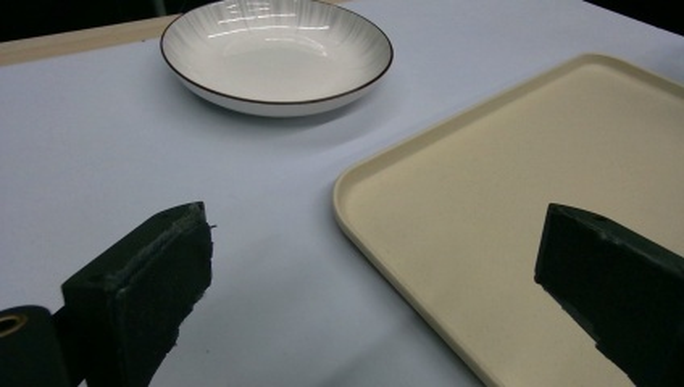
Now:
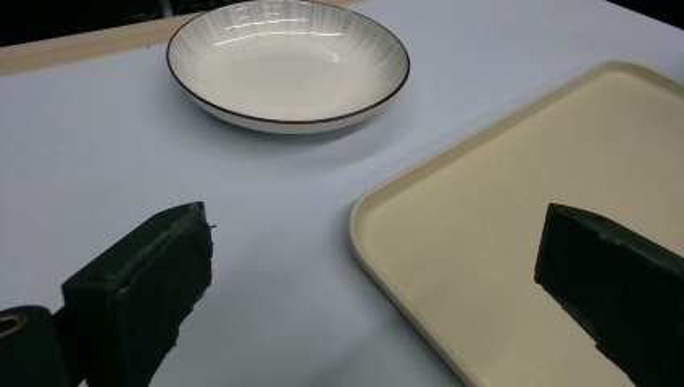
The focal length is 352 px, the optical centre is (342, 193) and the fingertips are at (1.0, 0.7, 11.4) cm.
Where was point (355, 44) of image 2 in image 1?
[343, 37]
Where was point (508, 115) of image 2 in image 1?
[489, 101]
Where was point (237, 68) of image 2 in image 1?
[230, 58]
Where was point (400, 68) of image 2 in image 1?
[385, 57]
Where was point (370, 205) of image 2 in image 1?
[352, 181]
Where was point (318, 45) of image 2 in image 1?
[307, 38]
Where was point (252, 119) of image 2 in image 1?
[243, 100]
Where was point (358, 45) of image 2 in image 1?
[346, 38]
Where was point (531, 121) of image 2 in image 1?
[512, 109]
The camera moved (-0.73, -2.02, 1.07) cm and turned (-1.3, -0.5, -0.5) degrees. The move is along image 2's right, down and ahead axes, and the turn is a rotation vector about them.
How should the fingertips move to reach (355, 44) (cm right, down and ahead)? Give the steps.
Match in image 1: (343, 37)
Lens distortion: small
With the camera's turn undone = (343, 37) rotated by (1.3, 0.5, 0.5) degrees = (348, 27)
Shift in y = 27 - 44 = -17 px
Pixels from centre = 27 - 193 = -166 px
Depth = (focal length × move down - pixels from centre × move ahead) / shift = (352 × (-2.02) - (-166) × 1.07) / (-17) = (-711.04 - (-177.62)) / (-17) = -533.42 / (-17) = 31.4 cm
Right of the camera = (x - centre x) × depth / focal length = (355 - 342) × 31.4 / 352 = 1.2 cm
Down from the camera = (y - centre y) × depth / focal length = (44 - 193) × 31.4 / 352 = -13.3 cm
From the fingertips = (right, down, depth) - fingertips = (1.2, -13.3, 31.4) - (1.0, 0.7, 11.4) = (0.2, -14.0, 20.0) cm
Between the fingers? no
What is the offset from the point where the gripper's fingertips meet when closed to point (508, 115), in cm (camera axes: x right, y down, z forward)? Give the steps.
Match in image 1: (489, 101)
Lens distortion: small
With the camera's turn undone = (489, 101) rotated by (1.3, 0.5, 0.5) degrees = (494, 93)
Shift in y = 93 - 115 = -22 px
Pixels from centre = 93 - 193 = -100 px
Depth = (focal length × move down - pixels from centre × move ahead) / shift = (352 × (-2.02) - (-100) × 1.07) / (-22) = (-711.04 - (-107)) / (-22) = -604.04 / (-22) = 27.5 cm
Right of the camera ≈ 13.1 cm
Down from the camera ≈ -6.2 cm
From the fingertips = (right, down, depth) - fingertips = (13.1, -6.2, 27.5) - (1.0, 0.7, 11.4) = (12.1, -6.9, 16.1) cm
Between the fingers? no
